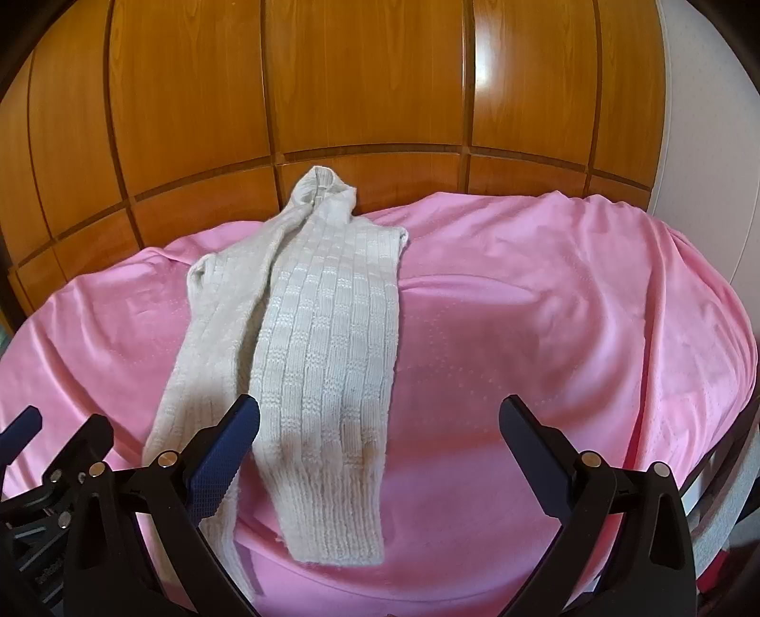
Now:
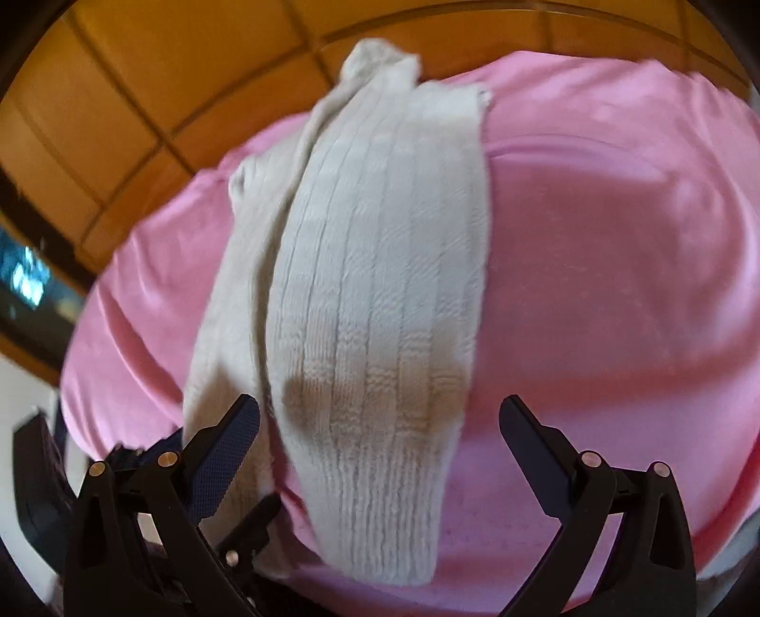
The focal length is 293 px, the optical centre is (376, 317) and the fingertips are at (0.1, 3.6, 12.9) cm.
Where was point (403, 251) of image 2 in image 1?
[343, 355]
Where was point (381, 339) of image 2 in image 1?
[329, 409]
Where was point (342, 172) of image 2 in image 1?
[303, 294]
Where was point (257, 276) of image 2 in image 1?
[236, 359]
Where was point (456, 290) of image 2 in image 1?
[375, 382]
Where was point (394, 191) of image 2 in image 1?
[339, 313]
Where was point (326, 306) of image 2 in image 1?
[294, 385]
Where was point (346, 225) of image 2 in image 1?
[307, 333]
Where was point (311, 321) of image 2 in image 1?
[285, 394]
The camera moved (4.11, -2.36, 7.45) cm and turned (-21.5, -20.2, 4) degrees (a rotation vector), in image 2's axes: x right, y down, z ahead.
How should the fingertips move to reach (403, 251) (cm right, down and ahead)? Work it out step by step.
Same point in image 1: (343, 355)
Lens distortion: small
Without the rotation = (343, 355) rotated by (21.5, 20.2, -4) degrees = (448, 240)
Parallax in x = 448 - 403 = 45 px
Pixels from centre = 448 - 376 = 72 px
Depth = (focal length * move right - pixels from centre * move ahead) / parallax = (293 * 4.11 - 72 * 7.45) / 45 = (1204.23 - 536.4) / 45 = 667.83 / 45 = 14.8 cm
Right of the camera = (x - centre x) * depth / focal length = (403 - 376) * 14.8 / 293 = 1.4 cm
Down from the camera = (y - centre y) * depth / focal length = (251 - 317) * 14.8 / 293 = -3.3 cm
Offset = (right, down, depth) - fingertips = (1.4, -3.3, 14.8) - (0.1, 3.6, 12.9) = (1.3, -6.9, 1.9) cm
Is that point where the fingertips would close? no
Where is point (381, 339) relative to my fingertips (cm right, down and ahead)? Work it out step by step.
Same point in image 1: (329, 409)
Lens distortion: small
Without the rotation = (329, 409) rotated by (21.5, 20.2, -4) degrees = (437, 295)
Parallax in x = 437 - 381 = 56 px
Pixels from centre = 437 - 376 = 61 px
Depth = (focal length * move right - pixels from centre * move ahead) / parallax = (293 * 4.11 - 61 * 7.45) / 56 = (1204.23 - 454.45) / 56 = 749.78 / 56 = 13.4 cm
Right of the camera = (x - centre x) * depth / focal length = (381 - 376) * 13.4 / 293 = 0.2 cm
Down from the camera = (y - centre y) * depth / focal length = (339 - 317) * 13.4 / 293 = 1.0 cm
Offset = (right, down, depth) - fingertips = (0.2, 1.0, 13.4) - (0.1, 3.6, 12.9) = (0.1, -2.6, 0.5) cm
Is that point where the fingertips would close? no
